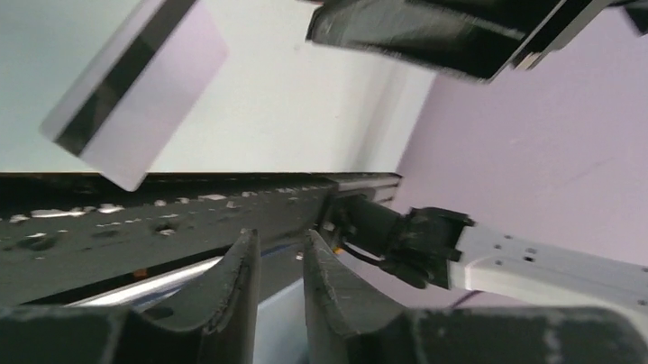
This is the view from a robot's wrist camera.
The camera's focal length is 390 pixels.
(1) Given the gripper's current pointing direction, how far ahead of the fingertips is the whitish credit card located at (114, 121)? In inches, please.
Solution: 1.6 in
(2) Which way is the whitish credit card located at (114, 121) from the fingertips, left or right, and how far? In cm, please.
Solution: 6.7 cm to the left
